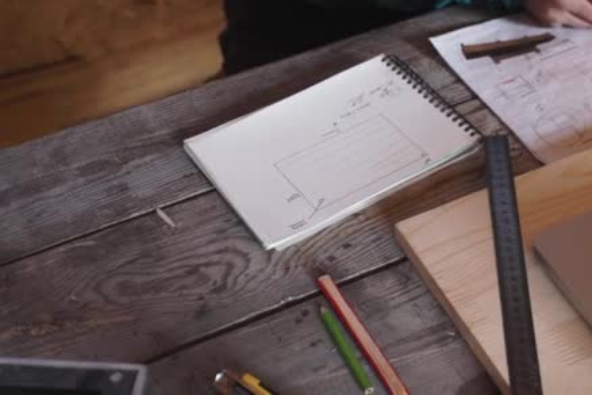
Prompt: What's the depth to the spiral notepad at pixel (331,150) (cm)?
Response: 106.4 centimeters

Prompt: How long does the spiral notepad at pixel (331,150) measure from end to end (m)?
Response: 0.206 meters

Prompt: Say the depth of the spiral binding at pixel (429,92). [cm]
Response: 111.3 centimeters

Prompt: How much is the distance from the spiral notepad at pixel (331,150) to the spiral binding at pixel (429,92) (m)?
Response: 0.107 meters

